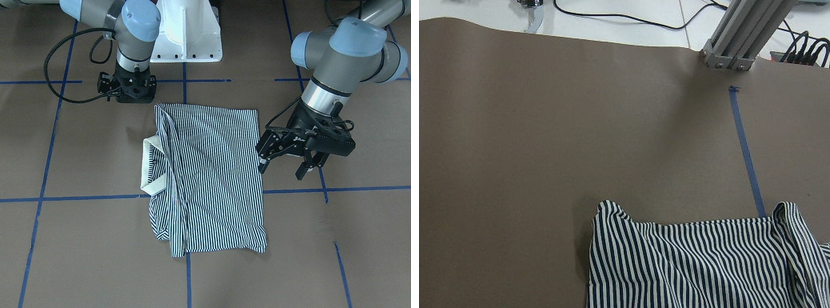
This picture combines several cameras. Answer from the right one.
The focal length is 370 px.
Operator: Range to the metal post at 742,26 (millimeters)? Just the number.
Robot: 451
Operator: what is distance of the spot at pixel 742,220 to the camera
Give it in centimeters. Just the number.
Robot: 41.1
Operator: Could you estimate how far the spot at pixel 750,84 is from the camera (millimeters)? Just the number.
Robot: 518
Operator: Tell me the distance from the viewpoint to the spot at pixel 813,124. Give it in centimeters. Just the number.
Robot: 51.0
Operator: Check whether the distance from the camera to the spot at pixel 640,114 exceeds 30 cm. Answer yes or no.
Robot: yes
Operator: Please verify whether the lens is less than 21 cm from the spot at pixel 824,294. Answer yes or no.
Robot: no
